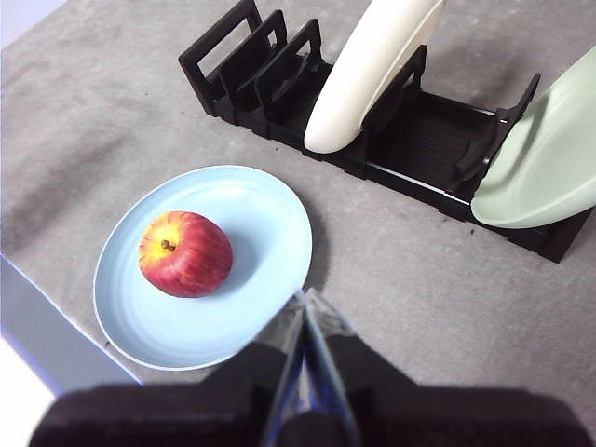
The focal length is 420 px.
The image puts the spot at pixel <433, 149> at a depth of 411mm.
Between the spot at pixel <250, 185> and the spot at pixel <328, 382>, the lens is nearest to the spot at pixel <328, 382>.
Measured from the camera, the spot at pixel <277, 186> sits behind the spot at pixel <332, 318> by 290mm.
